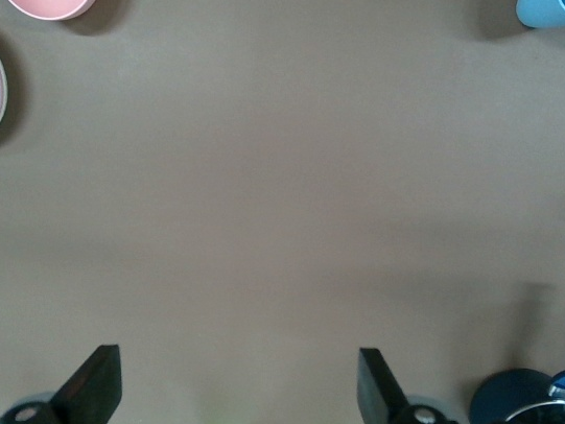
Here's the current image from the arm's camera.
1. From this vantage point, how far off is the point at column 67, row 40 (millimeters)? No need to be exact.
Its depth is about 558 millimetres.
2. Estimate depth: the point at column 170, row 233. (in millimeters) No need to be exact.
Somewhere near 617 millimetres.
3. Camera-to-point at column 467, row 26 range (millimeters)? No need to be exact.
Looks like 540 millimetres.
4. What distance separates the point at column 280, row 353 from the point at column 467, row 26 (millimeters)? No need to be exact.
Straight line: 553 millimetres.
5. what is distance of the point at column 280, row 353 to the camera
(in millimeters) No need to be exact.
Approximately 661 millimetres.
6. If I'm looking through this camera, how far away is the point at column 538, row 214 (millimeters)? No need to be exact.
Close to 596 millimetres.
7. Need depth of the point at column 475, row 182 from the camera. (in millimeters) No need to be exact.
The camera is 587 millimetres from the point at column 475, row 182.
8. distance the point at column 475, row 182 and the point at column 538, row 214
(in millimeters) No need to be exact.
approx 106 millimetres
